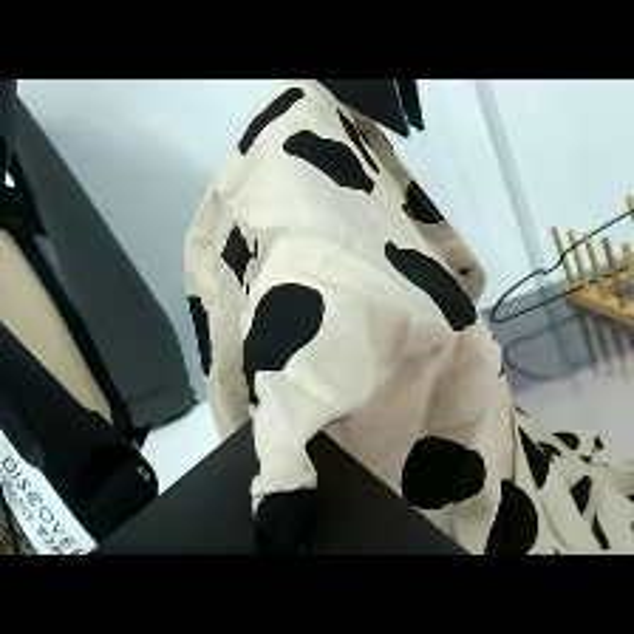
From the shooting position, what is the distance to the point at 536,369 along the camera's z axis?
728 mm

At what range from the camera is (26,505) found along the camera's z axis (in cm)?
45.0

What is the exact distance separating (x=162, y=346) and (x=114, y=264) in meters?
0.148

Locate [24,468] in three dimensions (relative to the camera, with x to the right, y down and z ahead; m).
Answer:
(-0.174, 0.081, 0.450)

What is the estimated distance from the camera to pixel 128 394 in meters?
0.986

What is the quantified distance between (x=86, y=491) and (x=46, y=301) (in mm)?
492

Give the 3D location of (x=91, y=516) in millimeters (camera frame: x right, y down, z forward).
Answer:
(-131, 118, 464)

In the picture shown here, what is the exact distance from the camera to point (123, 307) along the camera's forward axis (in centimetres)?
97.4

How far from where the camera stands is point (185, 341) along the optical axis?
1041mm

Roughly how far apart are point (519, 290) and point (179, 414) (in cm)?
57.6

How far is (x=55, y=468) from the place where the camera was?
45.4 cm

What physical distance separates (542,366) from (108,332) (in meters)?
0.592

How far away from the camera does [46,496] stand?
44.8 cm

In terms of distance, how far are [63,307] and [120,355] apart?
110 mm

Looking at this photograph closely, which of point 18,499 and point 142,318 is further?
point 142,318

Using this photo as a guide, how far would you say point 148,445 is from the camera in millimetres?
1029

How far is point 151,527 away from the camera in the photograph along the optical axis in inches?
5.86

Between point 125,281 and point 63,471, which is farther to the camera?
point 125,281

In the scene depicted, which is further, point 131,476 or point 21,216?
point 21,216

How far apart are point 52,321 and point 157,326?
0.563 feet

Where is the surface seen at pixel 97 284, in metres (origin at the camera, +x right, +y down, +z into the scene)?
(-0.259, -0.098, 0.946)
